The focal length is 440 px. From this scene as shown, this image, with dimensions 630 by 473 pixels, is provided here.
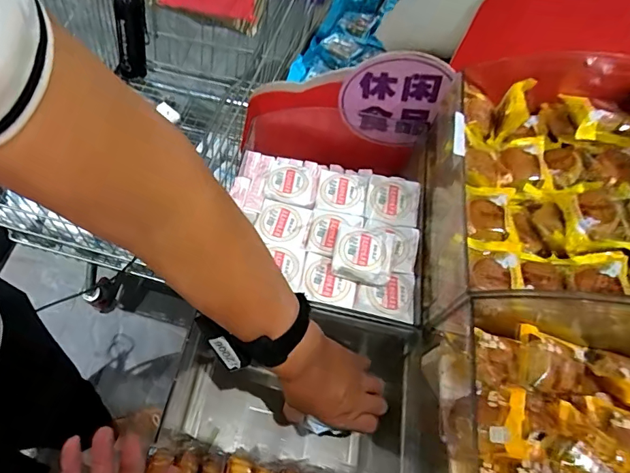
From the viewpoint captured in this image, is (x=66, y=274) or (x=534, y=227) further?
(x=66, y=274)

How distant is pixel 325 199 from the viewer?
57.6cm

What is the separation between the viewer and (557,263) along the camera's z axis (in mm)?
479

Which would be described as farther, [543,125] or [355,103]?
[355,103]

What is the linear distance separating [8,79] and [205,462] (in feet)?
1.241

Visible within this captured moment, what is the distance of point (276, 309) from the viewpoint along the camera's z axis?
0.370 meters

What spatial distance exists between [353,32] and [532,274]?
20.33 inches

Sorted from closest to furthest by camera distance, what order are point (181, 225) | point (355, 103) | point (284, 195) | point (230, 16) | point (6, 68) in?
point (6, 68) < point (181, 225) < point (284, 195) < point (355, 103) < point (230, 16)

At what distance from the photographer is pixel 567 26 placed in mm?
494

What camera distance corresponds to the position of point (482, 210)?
47.6 cm

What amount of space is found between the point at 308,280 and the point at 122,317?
2.947 feet

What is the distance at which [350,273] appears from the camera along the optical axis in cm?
50.8

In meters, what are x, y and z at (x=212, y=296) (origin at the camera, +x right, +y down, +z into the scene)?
(-0.081, 0.046, 0.336)

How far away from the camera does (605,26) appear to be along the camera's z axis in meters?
0.489

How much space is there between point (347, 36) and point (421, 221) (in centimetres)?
38.7

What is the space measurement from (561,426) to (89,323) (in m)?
1.141

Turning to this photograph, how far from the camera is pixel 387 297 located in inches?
20.24

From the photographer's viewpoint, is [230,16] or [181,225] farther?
[230,16]

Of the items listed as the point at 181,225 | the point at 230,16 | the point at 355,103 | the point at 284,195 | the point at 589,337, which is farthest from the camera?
the point at 230,16

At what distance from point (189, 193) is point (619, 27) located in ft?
1.530

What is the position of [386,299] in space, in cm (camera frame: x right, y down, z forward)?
(7.5, 7.0, 51.3)

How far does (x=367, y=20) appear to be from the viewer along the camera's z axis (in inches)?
31.02

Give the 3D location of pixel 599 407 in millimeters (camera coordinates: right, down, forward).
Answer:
(232, 142, 411)
